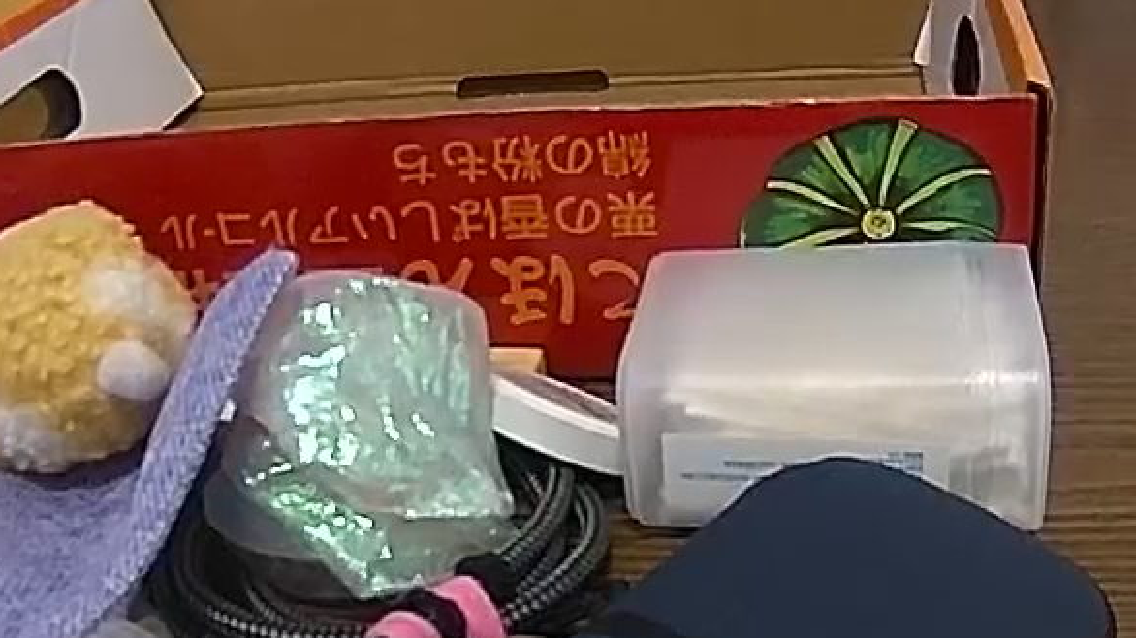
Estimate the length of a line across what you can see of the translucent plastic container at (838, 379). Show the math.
Actual size ≈ 8.3 cm
Edges: (615, 382), (1049, 385)
Size in the image = sqrt((1049 - 615)^2 + (385 - 382)^2) = 434 px
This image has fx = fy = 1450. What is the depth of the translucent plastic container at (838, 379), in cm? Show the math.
Distance = focal length * actual size / size in the image = 1450 * 8.3 / 434 = 27.7 cm
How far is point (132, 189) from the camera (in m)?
0.342
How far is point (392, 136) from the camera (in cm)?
32.3
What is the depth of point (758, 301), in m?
0.291
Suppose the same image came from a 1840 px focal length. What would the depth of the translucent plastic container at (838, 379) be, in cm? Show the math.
Distance = focal length * actual size / size in the image = 1840 * 8.3 / 434 = 35.2 cm
